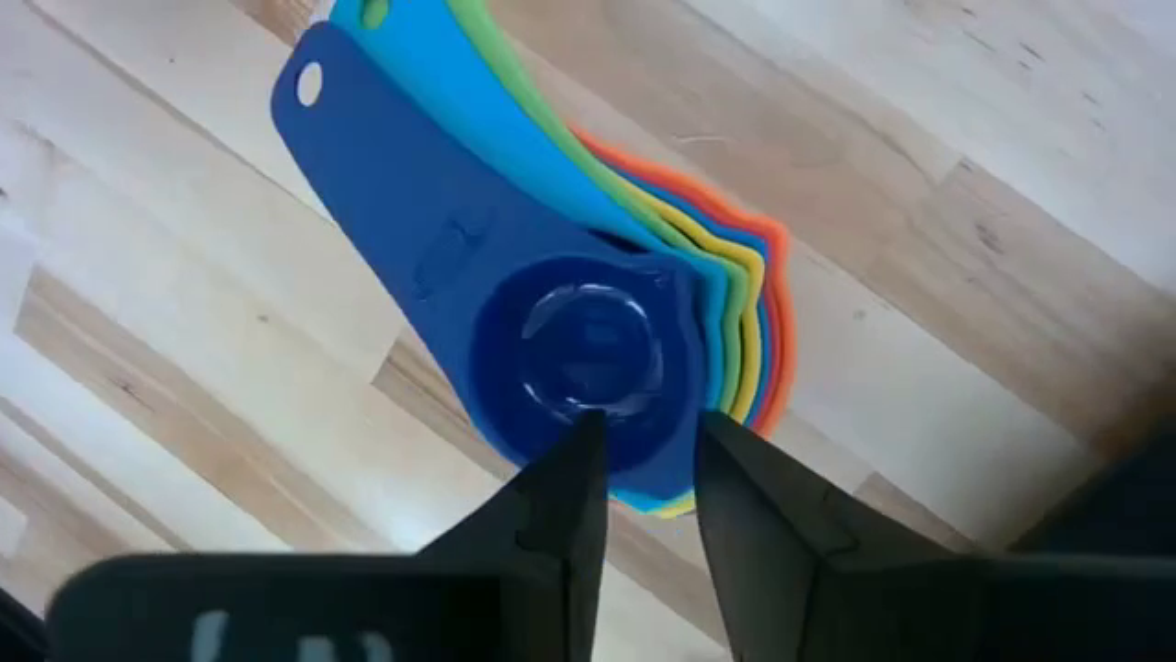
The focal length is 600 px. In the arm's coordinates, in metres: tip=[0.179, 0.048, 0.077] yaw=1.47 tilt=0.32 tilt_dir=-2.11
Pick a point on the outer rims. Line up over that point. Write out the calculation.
Outer rims: pixel (745, 331)
Spot straight below the gripper: (665, 417)
Offset right in the picture ≈ 0.014 m
Offset up in the picture ≈ 0.018 m
Picture right, in the arm's axes = (cos(yaw), sin(yaw)) = (cos(1.47), sin(1.47)) = (0.101, 0.995)
Picture up, in the arm's axes = (-sin(yaw), cos(yaw)) = (-0.995, 0.101)
Move = offset right * picture right + offset up * picture up = 0.014 * (0.101, 0.995) + 0.018 * (-0.995, 0.101) = (-0.016, 0.016) m
Target = tip + move = (0.179, 0.048) + (-0.016, 0.016) = (0.163, 0.064) m
Distance to move = sqrt((-0.016)^2 + 0.016^2) = 0.023 m
Lined up to begin with (within 0.02 m)? 0.023 >= 0.02, so no
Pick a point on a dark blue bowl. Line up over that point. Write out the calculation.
Dark blue bowl: pixel (576, 359)
Spot straight below the gripper: (665, 417)
Offset right in the picture ≈ -0.021 m
Offset up in the picture ≈ 0.009 m
Picture right, in the arm's axes = (cos(yaw), sin(yaw)) = (cos(1.47), sin(1.47)) = (0.101, 0.995)
Picture up, in the arm's axes = (-sin(yaw), cos(yaw)) = (-0.995, 0.101)
Move = offset right * picture right + offset up * picture up = -0.021 * (0.101, 0.995) + 0.009 * (-0.995, 0.101) = (-0.011, -0.020) m
Target = tip + move = (0.179, 0.048) + (-0.011, -0.020) = (0.168, 0.028) m
Distance to move = sqrt((-0.011)^2 + (-0.020)^2) = 0.023 m
Lined up to begin with (within 0.02 m)? 0.023 >= 0.02, so no
